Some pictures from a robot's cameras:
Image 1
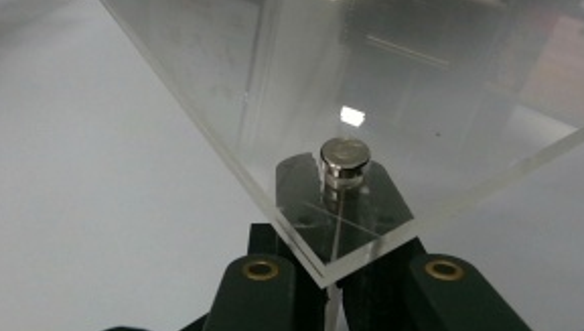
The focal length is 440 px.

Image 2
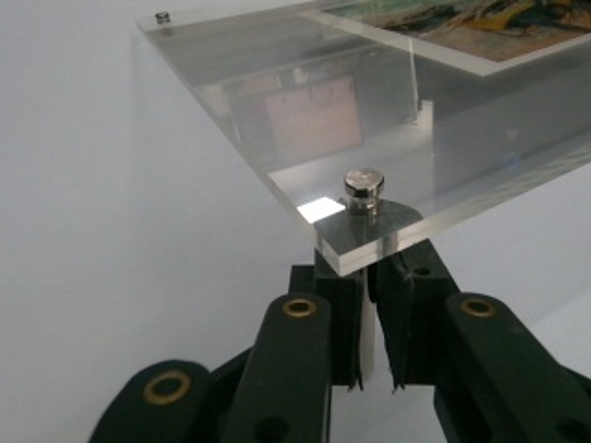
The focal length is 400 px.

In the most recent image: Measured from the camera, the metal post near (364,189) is 0.084 m away.
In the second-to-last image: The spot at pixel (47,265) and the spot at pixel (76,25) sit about 0.178 m from each other.
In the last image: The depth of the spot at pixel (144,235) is 0.156 m.
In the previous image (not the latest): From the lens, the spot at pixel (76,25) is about 0.275 m away.
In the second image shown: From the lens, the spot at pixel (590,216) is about 0.156 m away.
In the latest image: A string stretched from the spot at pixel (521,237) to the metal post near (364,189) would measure 0.101 m.
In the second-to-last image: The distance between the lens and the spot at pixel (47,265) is 0.157 m.
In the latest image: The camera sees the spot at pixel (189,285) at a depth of 0.142 m.
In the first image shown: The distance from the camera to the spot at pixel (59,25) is 0.281 m.
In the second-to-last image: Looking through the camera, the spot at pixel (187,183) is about 0.169 m away.
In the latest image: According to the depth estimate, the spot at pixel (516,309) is 0.132 m from the camera.
